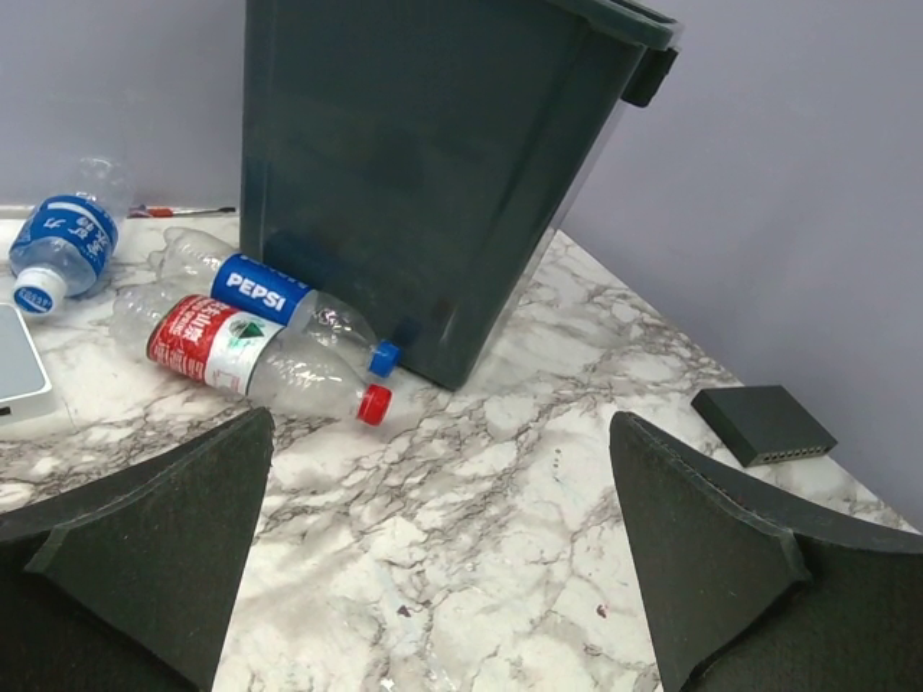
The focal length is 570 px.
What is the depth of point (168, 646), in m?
0.10
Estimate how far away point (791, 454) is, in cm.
63.8
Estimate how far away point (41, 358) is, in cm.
42.4
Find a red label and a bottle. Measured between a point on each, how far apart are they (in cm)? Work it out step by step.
Red label: pixel (180, 342), depth ≈ 42.7 cm
Bottle: pixel (235, 352), depth ≈ 42.9 cm
Gap in the image plane ≈ 4.2 cm
Depth gap = 42.9 - 42.7 = 0.2 cm
Distance = sqrt(gap in the image plane^2 + depth gap^2) = sqrt(4.2^2 + 0.2^2) = 4.2 cm
